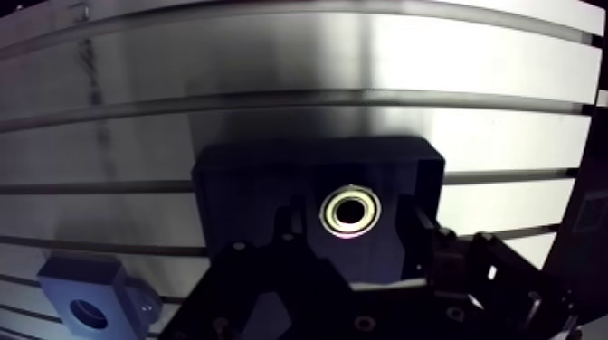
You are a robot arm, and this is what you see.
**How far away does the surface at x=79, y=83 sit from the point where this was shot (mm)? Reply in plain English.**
The surface at x=79, y=83 appears at a camera distance of 172 mm.

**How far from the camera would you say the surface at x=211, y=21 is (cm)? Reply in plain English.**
The distance between the lens and the surface at x=211, y=21 is 16 cm.

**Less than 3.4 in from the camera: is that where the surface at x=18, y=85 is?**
no

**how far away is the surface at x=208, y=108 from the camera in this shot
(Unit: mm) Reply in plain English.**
The depth of the surface at x=208, y=108 is 184 mm.

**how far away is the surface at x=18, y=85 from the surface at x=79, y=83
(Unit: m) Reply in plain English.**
The surface at x=79, y=83 and the surface at x=18, y=85 are 0.05 m apart.

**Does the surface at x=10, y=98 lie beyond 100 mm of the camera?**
yes

